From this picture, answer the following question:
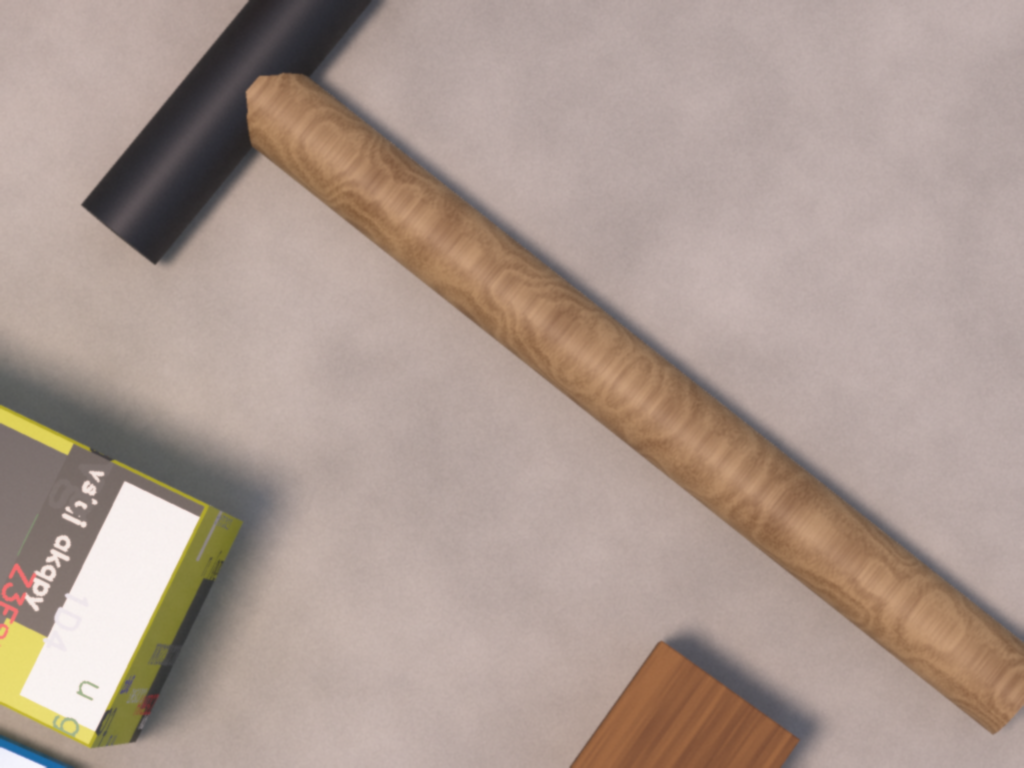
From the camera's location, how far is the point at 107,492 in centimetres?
71.9

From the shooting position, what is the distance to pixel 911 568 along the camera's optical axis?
30.11 inches

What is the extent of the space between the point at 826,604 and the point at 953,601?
0.128 ft

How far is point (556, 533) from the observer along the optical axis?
2.593 ft

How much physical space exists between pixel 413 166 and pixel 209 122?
0.057 metres

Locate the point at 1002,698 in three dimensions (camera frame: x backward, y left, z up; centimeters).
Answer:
(-75.8, -13.1, -8.4)

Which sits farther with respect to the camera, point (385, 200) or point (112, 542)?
point (385, 200)

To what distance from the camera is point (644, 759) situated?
0.746m

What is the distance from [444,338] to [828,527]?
121mm

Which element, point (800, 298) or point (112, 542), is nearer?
point (112, 542)

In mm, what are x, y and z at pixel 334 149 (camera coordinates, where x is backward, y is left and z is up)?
(-777, 49, 64)

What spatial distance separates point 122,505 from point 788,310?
0.198 metres

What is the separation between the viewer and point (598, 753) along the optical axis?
0.747 meters

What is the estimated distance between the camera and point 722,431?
768mm

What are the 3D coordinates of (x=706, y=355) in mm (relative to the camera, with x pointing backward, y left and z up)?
(-795, -54, 8)

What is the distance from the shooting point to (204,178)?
782mm

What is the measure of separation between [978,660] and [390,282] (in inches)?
7.59

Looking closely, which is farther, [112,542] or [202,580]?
[202,580]

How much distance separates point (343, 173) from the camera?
2.549 feet

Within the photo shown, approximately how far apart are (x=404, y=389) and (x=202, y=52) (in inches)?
4.42

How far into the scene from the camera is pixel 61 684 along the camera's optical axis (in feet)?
2.344
